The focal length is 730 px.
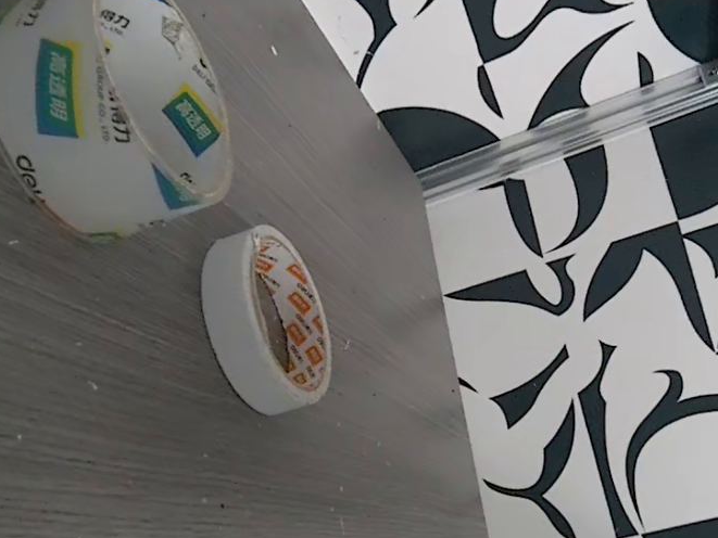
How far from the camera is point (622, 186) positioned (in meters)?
0.90

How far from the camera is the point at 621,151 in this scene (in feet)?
3.02

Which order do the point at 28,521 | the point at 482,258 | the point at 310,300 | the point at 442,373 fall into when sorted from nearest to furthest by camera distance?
the point at 28,521 → the point at 310,300 → the point at 442,373 → the point at 482,258

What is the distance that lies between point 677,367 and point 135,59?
0.68 metres

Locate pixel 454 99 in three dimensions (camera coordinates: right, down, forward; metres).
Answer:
(0.119, -0.184, 0.881)

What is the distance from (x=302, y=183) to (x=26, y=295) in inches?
11.84

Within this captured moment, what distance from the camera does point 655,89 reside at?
0.90 m

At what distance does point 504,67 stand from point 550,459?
0.43 meters

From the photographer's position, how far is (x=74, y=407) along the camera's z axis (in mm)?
264

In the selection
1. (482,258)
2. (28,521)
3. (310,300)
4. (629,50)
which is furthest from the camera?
(482,258)

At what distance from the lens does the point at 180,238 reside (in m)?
0.37

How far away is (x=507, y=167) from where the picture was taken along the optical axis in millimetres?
957

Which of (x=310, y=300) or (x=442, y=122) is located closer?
(x=310, y=300)

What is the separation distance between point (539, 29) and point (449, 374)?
36.7 centimetres

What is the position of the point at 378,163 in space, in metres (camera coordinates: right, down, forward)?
(0.026, -0.100, 0.778)

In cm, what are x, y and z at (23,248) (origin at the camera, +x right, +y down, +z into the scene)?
(-11.4, -0.5, 26.8)

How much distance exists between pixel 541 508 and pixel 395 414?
32.2 centimetres

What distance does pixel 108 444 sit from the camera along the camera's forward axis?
0.895ft

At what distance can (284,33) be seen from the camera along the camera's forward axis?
603mm

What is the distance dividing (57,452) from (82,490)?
0.61 inches

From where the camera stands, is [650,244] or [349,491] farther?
[650,244]

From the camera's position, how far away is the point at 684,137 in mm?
894

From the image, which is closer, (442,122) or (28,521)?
(28,521)
